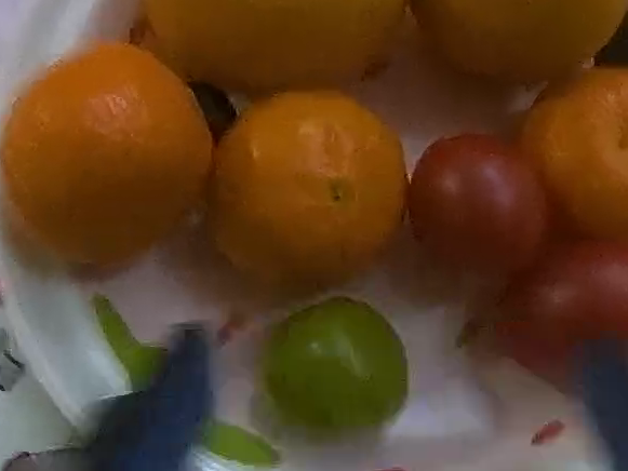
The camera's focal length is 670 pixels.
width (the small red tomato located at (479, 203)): 3 centimeters
